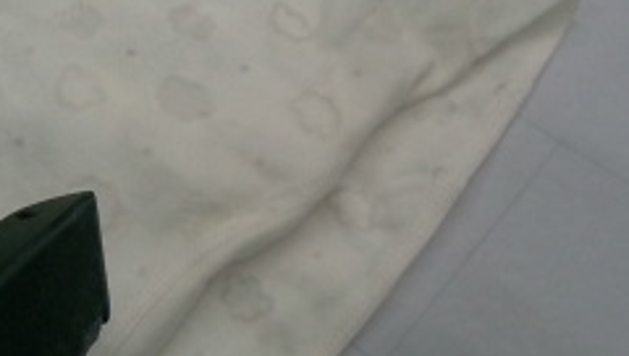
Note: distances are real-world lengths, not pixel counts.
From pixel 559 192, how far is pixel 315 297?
3.22 inches

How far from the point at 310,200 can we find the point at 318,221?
0.035 ft

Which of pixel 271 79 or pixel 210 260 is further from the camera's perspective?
pixel 271 79

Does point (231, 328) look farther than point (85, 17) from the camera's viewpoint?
No

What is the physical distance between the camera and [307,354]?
0.529ft

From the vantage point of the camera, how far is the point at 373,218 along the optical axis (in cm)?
17.5

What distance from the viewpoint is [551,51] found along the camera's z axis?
0.636 feet

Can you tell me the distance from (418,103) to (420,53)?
0.68 inches

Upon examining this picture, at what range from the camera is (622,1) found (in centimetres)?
20.0

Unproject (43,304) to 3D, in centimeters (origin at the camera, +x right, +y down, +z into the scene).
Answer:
(-3.5, 1.7, 7.5)

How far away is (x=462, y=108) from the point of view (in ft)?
0.614

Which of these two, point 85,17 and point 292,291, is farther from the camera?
point 85,17

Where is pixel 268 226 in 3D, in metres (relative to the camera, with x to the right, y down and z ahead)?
(-0.013, 0.014, 0.166)

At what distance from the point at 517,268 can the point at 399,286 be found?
35 mm

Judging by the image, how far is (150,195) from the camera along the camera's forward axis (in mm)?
165

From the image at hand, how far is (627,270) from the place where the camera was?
16.2cm

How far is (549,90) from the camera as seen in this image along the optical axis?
0.189 metres

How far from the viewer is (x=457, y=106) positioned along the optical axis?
18.8 centimetres

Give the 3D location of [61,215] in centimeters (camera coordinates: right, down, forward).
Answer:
(-3.6, 0.5, 8.2)

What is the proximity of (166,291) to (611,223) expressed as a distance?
5.21 inches

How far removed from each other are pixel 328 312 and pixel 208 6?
112mm
